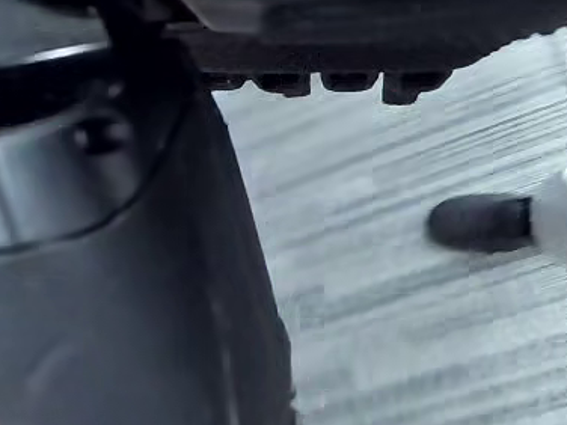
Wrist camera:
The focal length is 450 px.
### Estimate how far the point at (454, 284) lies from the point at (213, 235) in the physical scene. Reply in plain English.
It's about 57.0 cm.

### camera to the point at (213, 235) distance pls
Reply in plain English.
About 6.3 cm.

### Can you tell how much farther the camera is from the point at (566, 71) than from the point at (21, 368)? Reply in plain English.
By about 50.1 cm.

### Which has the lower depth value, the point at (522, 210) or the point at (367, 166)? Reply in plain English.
Closer: the point at (522, 210)

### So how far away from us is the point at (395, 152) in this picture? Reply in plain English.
Approximately 61.9 cm.

